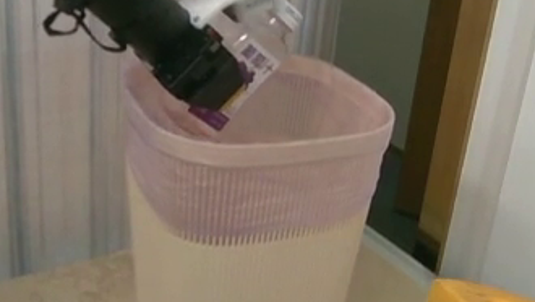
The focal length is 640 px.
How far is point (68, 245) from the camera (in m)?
0.921
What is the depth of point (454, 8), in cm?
216.9
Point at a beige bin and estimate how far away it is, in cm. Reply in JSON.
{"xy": [248, 213], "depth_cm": 55.4}
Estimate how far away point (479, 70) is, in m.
0.855
